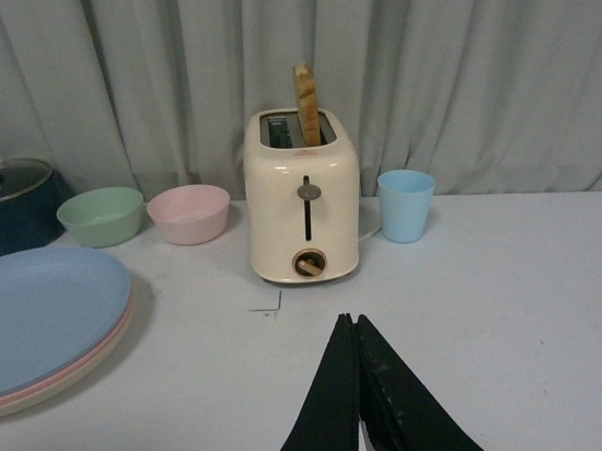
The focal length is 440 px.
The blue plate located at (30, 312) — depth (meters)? 0.503 meters
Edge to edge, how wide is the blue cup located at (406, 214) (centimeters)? 6.6 centimeters
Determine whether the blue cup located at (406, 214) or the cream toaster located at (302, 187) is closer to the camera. The cream toaster
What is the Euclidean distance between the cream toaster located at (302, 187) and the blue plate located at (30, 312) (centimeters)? 35.1 centimeters
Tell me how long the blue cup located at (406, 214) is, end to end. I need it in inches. 4.1 inches
